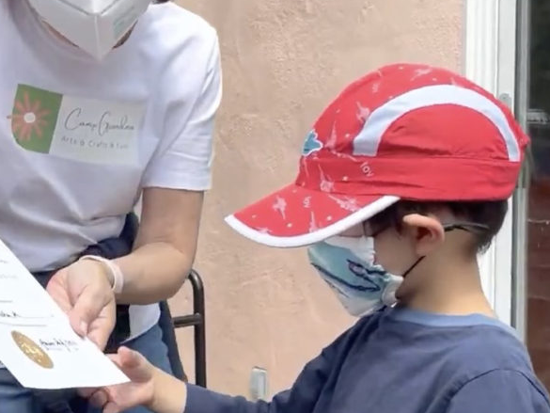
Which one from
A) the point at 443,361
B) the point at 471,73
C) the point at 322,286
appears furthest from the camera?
the point at 322,286

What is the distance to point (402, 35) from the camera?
339cm

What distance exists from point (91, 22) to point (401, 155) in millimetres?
511

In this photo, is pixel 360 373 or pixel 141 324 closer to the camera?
pixel 360 373

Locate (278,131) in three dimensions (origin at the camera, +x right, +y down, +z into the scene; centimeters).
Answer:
(1, -25, 390)

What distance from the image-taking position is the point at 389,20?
3430 mm

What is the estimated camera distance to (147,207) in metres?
1.79

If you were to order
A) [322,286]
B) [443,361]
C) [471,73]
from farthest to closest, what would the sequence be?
[322,286]
[471,73]
[443,361]

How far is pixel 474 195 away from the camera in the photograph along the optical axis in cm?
132

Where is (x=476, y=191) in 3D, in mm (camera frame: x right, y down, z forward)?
(224, -17, 1317)

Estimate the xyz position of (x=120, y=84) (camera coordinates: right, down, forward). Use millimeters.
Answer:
(-225, -179, 1688)

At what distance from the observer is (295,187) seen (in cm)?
145

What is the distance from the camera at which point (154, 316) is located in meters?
1.81

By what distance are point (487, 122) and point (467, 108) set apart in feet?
0.09

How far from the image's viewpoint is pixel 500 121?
4.46ft

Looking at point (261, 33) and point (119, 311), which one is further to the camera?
point (261, 33)

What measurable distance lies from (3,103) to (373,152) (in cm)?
56

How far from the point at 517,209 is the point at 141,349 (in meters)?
1.71

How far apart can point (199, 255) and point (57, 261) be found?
2.70 metres

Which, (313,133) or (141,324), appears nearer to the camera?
(313,133)

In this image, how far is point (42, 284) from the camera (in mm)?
1606

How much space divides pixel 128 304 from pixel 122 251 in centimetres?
9

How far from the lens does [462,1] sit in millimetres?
3181
